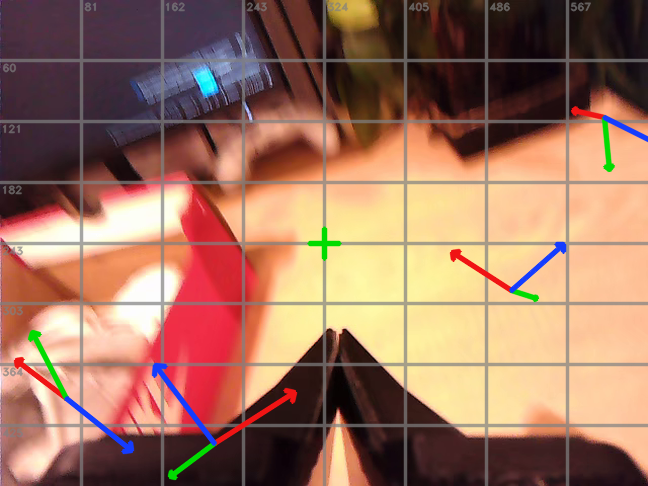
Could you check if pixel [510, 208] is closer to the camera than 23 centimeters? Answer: no
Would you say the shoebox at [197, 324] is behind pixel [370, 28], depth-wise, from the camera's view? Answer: no
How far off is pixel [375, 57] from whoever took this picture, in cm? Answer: The image puts pixel [375, 57] at a depth of 37.9 centimeters.
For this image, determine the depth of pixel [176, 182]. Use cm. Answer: The z-distance from the camera to pixel [176, 182] is 36.0 centimeters.
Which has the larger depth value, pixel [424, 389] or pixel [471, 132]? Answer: Seen from the camera, of pixel [424, 389] and pixel [471, 132] the further one is pixel [471, 132].
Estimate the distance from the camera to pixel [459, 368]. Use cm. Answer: In camera coordinates, pixel [459, 368] has a depth of 27.1 centimeters.
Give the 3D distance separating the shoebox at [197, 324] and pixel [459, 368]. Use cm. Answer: Pixel [459, 368] lies at a distance from the shoebox at [197, 324] of about 17.5 centimeters.
